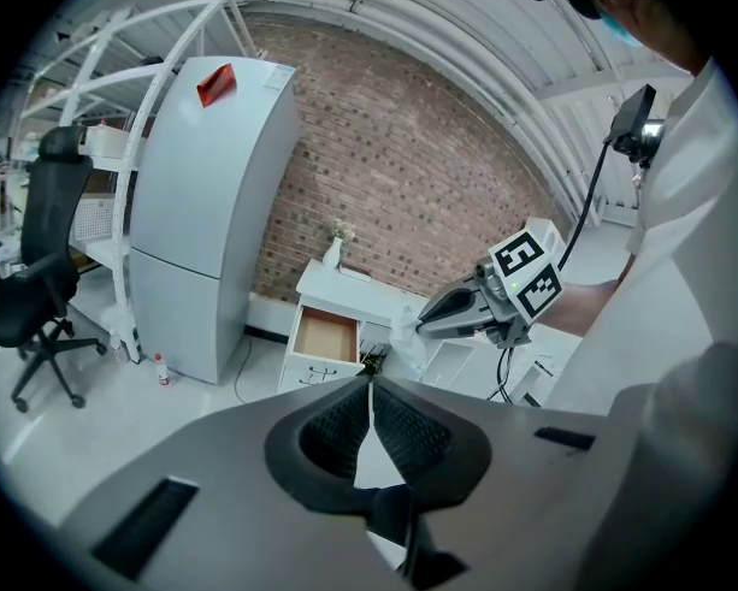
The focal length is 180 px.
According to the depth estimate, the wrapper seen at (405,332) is 24.5 centimeters from the camera.
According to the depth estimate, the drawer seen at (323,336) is 95.5 centimeters from the camera.
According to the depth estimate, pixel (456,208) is 144.1 centimeters from the camera.
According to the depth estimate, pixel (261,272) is 130.7 centimeters from the camera.
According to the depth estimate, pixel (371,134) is 107.2 centimeters from the camera.
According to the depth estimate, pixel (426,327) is 24.6 centimeters from the camera.
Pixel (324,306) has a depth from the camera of 84.5 centimeters.
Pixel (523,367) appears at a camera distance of 149.8 centimeters.
